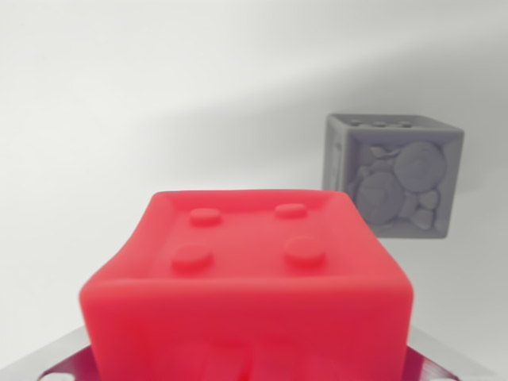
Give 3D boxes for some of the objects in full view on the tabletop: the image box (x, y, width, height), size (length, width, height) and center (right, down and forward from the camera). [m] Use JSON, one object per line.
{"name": "gray cube block", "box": [323, 114, 141, 124], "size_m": [0.055, 0.055, 0.053], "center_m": [0.067, -0.011, 0.212]}

